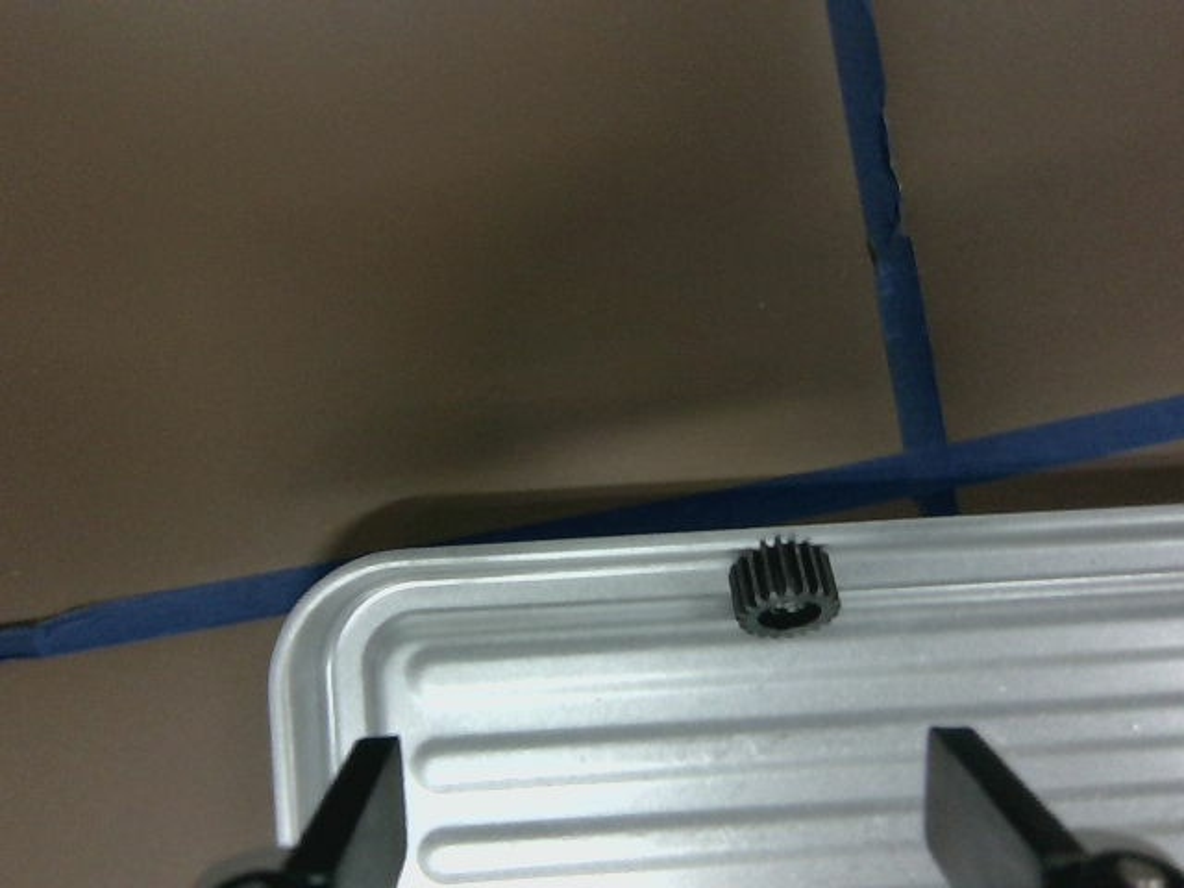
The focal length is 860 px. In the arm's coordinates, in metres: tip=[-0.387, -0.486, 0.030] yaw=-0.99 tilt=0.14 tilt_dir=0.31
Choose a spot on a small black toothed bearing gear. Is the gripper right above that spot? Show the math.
Small black toothed bearing gear: at (783, 581)
Where the gripper would land: (645, 707)
Gap right in the image ~ 0.026 m
Gap up in the image ~ 0.029 m
Image right, in the arm's axes = (cos(yaw), sin(yaw)) = (cos(-0.99), sin(-0.99)) = (0.549, -0.836)
Image up, in the arm's axes = (-sin(yaw), cos(yaw)) = (0.836, 0.549)
Move = gap right * image right + gap up * image up = 0.026 * (0.549, -0.836) + 0.029 * (0.836, 0.549) = (0.039, -0.006) m
Target = tip + move = (-0.387, -0.486) + (0.039, -0.006) = (-0.348, -0.492) m
Length of the move = sqrt(0.039**2 + (-0.006)**2) = 0.039 m
Lined up (within 0.02 m)? 0.039 >= 0.02, so no
